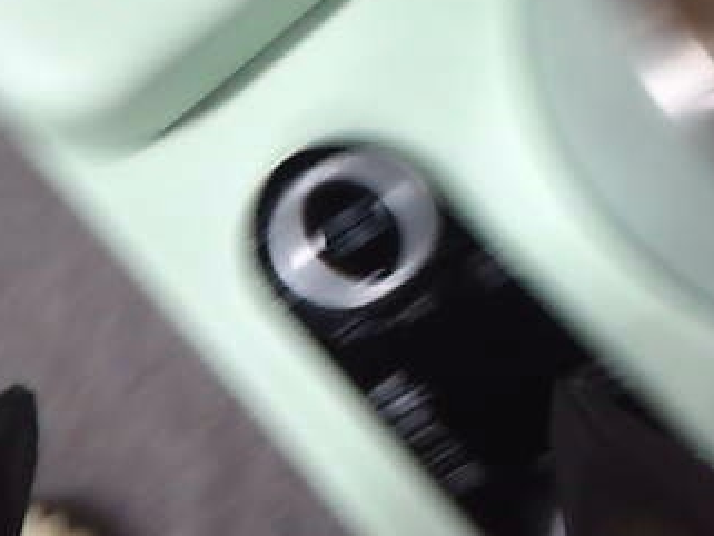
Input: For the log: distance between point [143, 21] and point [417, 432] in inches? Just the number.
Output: 4.3
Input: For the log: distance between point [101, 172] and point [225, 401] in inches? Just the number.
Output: 3.2
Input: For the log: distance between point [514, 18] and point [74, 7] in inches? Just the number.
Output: 4.2
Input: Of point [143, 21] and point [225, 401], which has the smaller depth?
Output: point [143, 21]
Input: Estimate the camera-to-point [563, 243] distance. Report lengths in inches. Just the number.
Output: 9.3
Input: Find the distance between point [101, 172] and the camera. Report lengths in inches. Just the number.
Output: 9.3
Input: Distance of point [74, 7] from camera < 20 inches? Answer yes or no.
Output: Yes.
